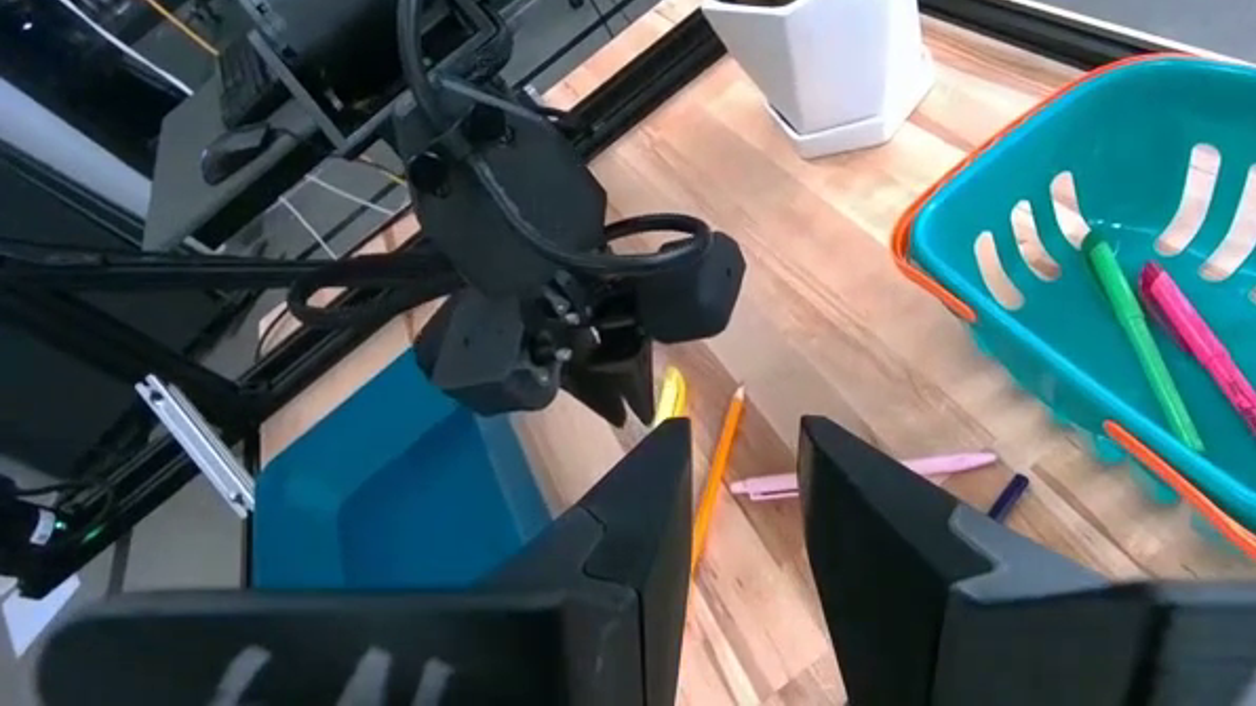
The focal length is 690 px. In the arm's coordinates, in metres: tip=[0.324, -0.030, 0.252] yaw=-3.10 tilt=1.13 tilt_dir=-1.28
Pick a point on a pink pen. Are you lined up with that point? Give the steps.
Pink pen: pixel (1235, 378)
Spot straight below the gripper: below the image
Gap right in the image ≈ 0.142 m
Gap up in the image ≈ 0.128 m
Image right, in the arm's axes = (cos(yaw), sin(yaw)) = (cos(-3.10), sin(-3.10)) = (-0.999, -0.042)
Image up, in the arm's axes = (-sin(yaw), cos(yaw)) = (0.042, -0.999)
Move = gap right × image right + gap up × image up = 0.142 × (-0.999, -0.042) + 0.128 × (0.042, -0.999) = (-0.136, -0.134) m
Goal = tip + move = (0.324, -0.030) + (-0.136, -0.134) = (0.188, -0.164) m
Length of the move = √((-0.136)² + (-0.134)²) = 0.191 m
Lined up (within 0.02 m)? 0.191 ≥ 0.02, so no
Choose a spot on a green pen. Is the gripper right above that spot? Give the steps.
Green pen: pixel (1141, 348)
Spot straight below the gripper: below the image
Gap right in the image ≈ 0.114 m
Gap up in the image ≈ 0.156 m
Image right, in the arm's axes = (cos(yaw), sin(yaw)) = (cos(-3.10), sin(-3.10)) = (-0.999, -0.042)
Image up, in the arm's axes = (-sin(yaw), cos(yaw)) = (0.042, -0.999)
Move = gap right × image right + gap up × image up = 0.114 × (-0.999, -0.042) + 0.156 × (0.042, -0.999) = (-0.107, -0.161) m
Goal = tip + move = (0.324, -0.030) + (-0.107, -0.161) = (0.217, -0.191) m
Length of the move = √((-0.107)² + (-0.161)²) = 0.193 m
Lined up (within 0.02 m)? 0.193 ≥ 0.02, so no
